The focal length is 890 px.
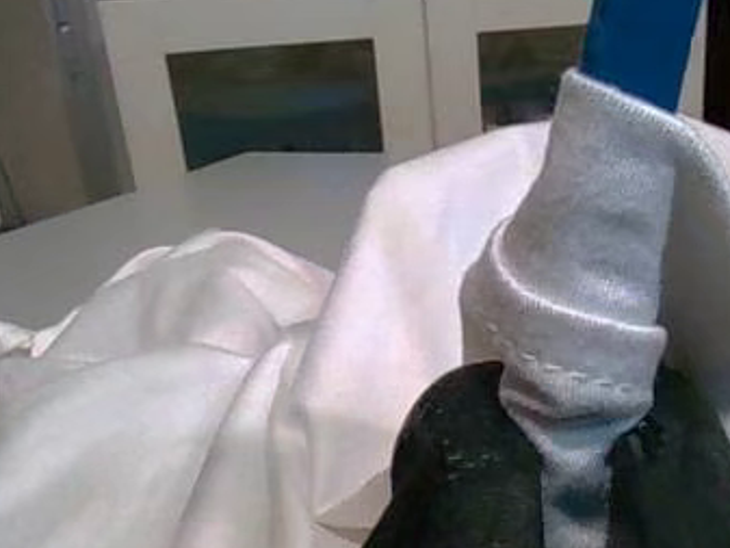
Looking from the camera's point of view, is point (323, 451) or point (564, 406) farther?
point (323, 451)

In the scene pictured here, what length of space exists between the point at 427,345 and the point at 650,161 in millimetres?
136

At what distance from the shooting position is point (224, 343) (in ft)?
0.794

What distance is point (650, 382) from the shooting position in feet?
0.246

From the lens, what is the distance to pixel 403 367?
192 mm

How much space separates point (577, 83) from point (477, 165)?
0.203 meters

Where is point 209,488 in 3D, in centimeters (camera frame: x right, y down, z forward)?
(-2.8, 3.9, 16.2)

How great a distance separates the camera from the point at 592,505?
0.075m

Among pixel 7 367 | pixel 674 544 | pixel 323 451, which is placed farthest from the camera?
pixel 7 367

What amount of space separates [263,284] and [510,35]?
2.921ft

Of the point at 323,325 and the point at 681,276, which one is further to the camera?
the point at 323,325

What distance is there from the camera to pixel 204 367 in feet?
0.673

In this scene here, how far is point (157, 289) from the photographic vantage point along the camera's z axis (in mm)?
295

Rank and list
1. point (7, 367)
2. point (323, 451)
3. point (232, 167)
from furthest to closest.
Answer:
point (232, 167) > point (7, 367) > point (323, 451)

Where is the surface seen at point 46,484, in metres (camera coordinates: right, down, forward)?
(-0.064, 0.043, 0.184)

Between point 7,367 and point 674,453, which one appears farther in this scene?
point 7,367

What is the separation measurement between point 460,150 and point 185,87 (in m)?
0.854

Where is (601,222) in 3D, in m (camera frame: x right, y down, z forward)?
(0.019, -0.004, 0.070)

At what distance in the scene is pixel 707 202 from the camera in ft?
0.226

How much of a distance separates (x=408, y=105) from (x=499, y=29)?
0.143 m

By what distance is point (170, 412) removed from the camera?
0.194m

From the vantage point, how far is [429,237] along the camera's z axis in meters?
0.235

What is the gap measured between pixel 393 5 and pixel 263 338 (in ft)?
2.904
